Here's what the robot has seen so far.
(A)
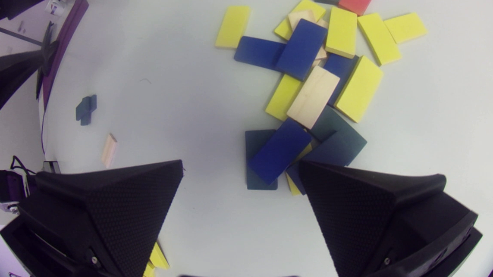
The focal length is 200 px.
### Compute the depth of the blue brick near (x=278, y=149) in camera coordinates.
The blue brick near (x=278, y=149) is at a depth of 12.4 centimetres.

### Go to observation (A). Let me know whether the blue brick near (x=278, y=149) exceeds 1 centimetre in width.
Yes.

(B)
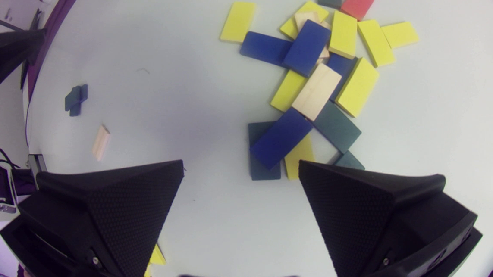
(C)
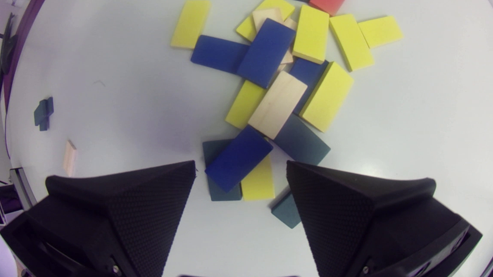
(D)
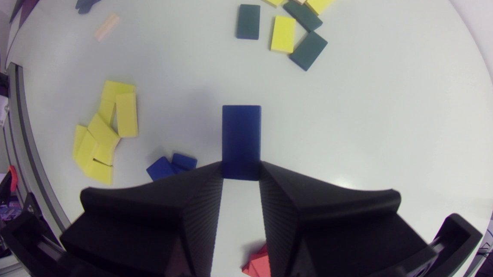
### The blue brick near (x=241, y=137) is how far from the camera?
The blue brick near (x=241, y=137) sits 12.2 centimetres from the camera.

